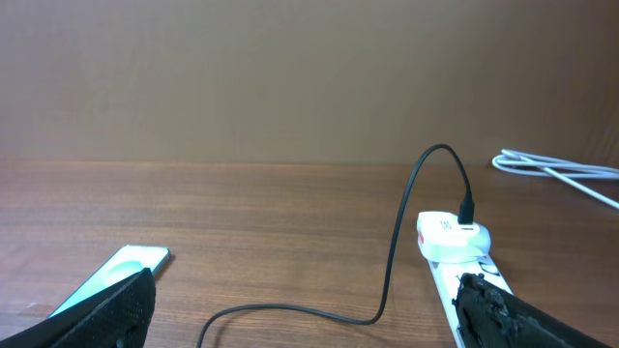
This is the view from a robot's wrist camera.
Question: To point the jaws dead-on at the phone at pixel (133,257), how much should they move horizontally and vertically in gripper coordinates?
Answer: Left: 21.0 cm, down: 17.8 cm.

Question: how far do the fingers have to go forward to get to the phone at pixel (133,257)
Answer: 22.7 cm.

